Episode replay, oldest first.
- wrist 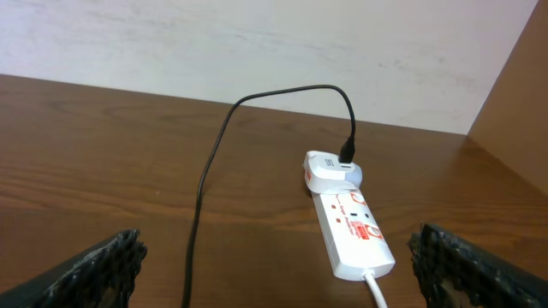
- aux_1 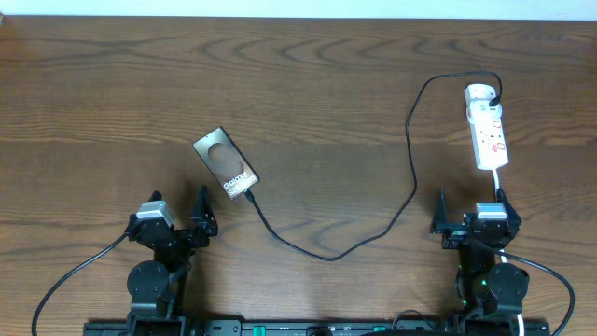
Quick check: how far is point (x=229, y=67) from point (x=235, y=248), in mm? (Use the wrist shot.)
Roughly 394 mm.
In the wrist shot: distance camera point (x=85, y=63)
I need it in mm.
Roughly 554 mm.
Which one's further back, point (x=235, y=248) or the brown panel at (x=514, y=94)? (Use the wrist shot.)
The brown panel at (x=514, y=94).
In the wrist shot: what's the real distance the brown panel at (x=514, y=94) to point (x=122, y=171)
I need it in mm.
Roughly 740 mm.
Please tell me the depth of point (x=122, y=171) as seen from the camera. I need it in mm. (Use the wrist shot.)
Roughly 374 mm.
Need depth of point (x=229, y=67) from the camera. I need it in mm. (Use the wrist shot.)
Roughly 571 mm.
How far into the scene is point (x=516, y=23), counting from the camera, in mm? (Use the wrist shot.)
Roughly 551 mm.
